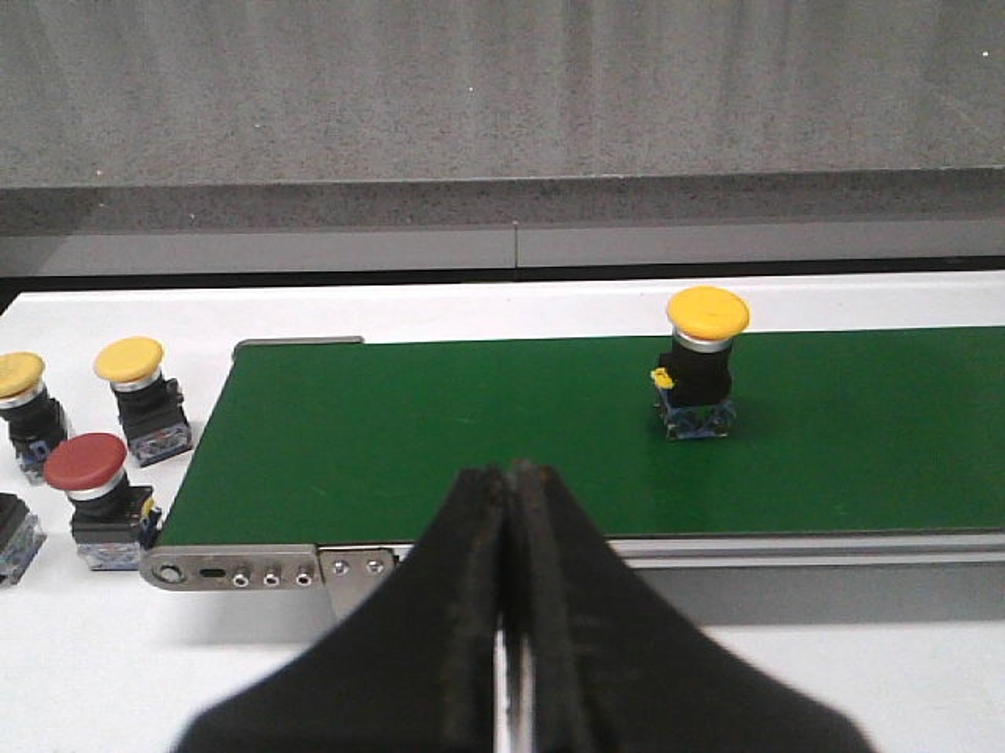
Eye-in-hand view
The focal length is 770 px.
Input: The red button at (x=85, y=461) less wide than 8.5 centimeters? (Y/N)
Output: Y
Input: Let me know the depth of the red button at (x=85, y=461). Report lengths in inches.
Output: The camera is 15.2 inches from the red button at (x=85, y=461).
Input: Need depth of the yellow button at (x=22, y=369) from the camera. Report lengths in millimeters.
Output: 446 millimeters from the camera.
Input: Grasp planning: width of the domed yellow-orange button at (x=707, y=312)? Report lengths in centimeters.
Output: Probably around 3.8 centimeters.
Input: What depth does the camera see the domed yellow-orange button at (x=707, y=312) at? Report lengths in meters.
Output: Roughly 0.377 meters from the viewpoint.
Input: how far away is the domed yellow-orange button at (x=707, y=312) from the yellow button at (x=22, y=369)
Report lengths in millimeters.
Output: approx 383 millimeters
